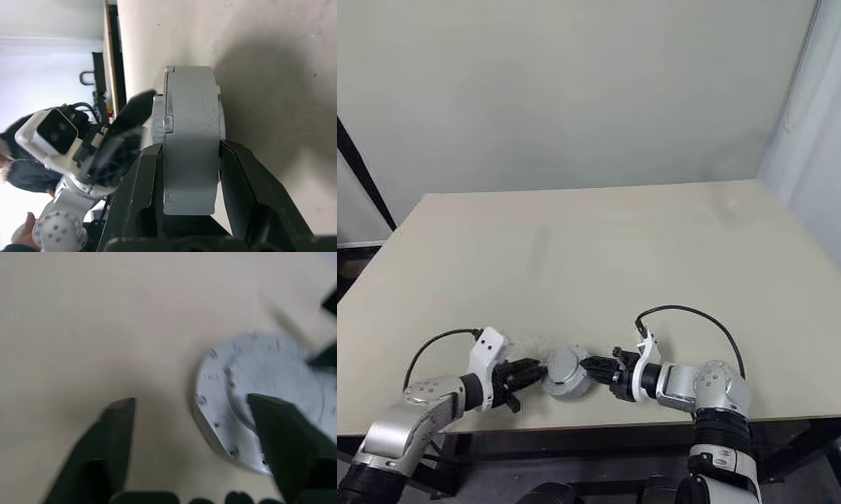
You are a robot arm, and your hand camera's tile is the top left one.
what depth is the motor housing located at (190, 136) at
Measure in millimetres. About 91 mm.
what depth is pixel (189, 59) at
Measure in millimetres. About 214 mm.
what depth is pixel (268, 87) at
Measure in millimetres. About 115 mm.
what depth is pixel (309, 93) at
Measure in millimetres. About 93 mm.
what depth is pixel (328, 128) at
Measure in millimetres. About 87 mm.
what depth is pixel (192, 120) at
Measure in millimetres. About 92 mm.
